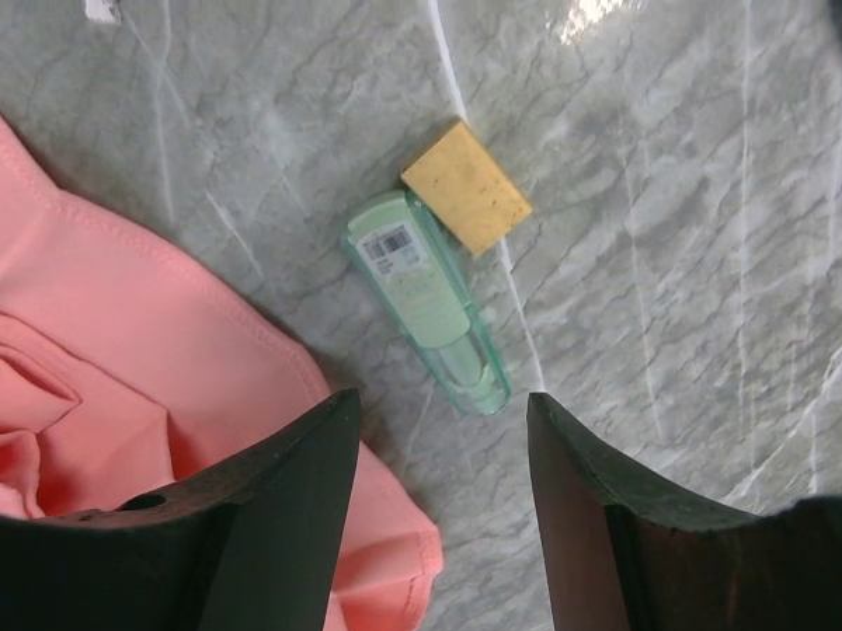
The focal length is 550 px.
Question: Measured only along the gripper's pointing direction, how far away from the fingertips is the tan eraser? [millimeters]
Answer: 47 mm

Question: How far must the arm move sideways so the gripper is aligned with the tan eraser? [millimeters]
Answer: 4 mm right

